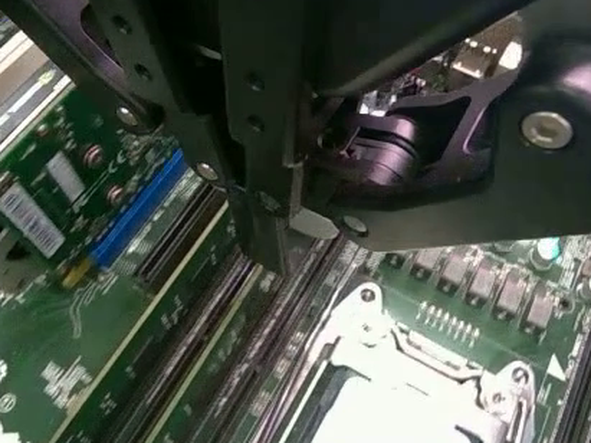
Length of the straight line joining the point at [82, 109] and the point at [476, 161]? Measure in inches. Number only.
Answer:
4.3
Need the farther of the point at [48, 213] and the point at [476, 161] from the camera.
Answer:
point at [48, 213]
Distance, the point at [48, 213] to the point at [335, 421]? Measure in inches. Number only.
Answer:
4.1
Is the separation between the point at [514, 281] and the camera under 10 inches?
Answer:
yes
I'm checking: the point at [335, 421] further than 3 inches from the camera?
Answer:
yes
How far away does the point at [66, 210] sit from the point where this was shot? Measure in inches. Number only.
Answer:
6.7
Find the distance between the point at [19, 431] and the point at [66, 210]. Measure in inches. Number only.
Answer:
2.8
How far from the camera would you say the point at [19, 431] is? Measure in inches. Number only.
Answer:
7.0
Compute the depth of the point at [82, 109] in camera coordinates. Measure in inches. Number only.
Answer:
6.1
